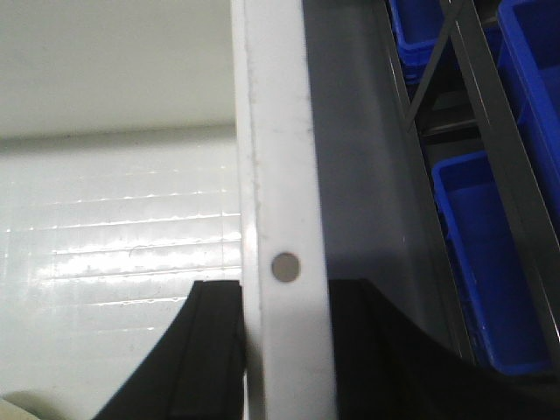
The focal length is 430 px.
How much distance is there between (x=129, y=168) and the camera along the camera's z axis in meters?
0.322

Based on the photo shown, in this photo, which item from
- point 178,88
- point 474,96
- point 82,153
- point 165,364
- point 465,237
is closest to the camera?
point 165,364

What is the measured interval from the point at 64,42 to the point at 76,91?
0.050 meters

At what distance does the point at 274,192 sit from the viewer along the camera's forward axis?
0.296 ft

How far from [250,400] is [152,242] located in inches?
9.21

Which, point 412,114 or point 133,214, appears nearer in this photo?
point 133,214

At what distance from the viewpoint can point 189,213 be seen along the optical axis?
0.312 metres

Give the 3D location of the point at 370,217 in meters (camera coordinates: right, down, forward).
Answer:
(0.248, 0.062, 1.154)

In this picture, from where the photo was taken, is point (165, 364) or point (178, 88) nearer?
point (165, 364)

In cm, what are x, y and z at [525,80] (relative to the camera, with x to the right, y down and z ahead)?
(28.1, -13.0, 49.4)

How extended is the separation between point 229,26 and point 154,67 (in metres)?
0.050

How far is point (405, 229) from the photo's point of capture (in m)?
1.136

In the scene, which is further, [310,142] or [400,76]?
[400,76]

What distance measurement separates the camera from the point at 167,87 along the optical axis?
0.861 feet

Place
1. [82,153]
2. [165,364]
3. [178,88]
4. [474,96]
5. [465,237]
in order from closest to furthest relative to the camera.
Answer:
[165,364] < [178,88] < [82,153] < [474,96] < [465,237]

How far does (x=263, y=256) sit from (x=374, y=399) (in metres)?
0.031

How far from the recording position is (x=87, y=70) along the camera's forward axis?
0.242 metres

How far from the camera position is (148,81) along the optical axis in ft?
0.830

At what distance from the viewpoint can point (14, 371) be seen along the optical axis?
0.297 m

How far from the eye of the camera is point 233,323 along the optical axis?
0.088m

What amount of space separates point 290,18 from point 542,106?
1.532ft

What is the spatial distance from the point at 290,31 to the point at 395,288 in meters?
1.057

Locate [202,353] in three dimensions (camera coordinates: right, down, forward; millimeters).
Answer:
(-14, 30, 81)
